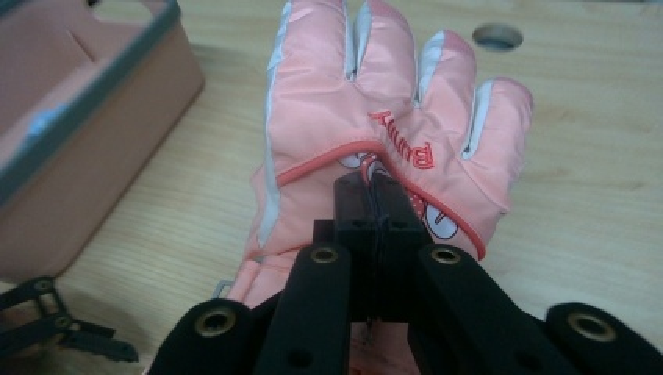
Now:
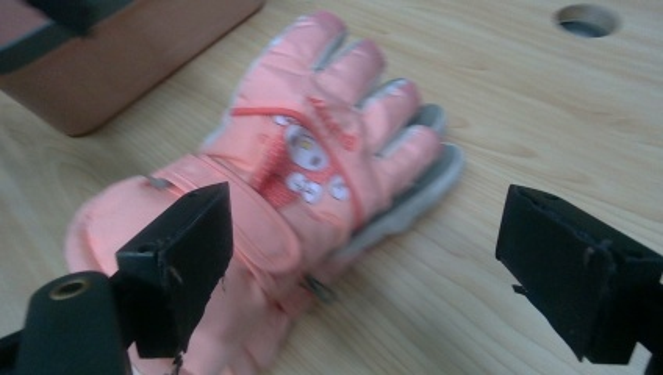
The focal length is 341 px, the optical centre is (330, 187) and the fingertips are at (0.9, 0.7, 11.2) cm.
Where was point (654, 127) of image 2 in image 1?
[588, 113]
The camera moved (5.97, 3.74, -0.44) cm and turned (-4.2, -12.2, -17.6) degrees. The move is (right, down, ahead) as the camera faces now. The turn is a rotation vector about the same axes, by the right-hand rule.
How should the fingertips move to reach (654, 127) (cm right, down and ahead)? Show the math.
Match in image 1: (588, 113)
Lens distortion: small
Without the rotation = (588, 113) rotated by (4.2, 12.2, 17.6) degrees = (749, 182)
Shift in x = 749 - 654 = 95 px
Pixels from centre = 749 - 330 = 419 px
Depth = (focal length * move right - pixels from centre * move ahead) / shift = (341 * 5.97 - 419 * (-0.44)) / 95 = (2035.77 - (-184.36)) / 95 = 2220.13 / 95 = 23.4 cm
Right of the camera: about 22.4 cm
Down from the camera: about -4.1 cm
Offset = (right, down, depth) - fingertips = (22.4, -4.1, 23.4) - (0.9, 0.7, 11.2) = (21.5, -4.8, 12.2) cm
Between the fingers? no
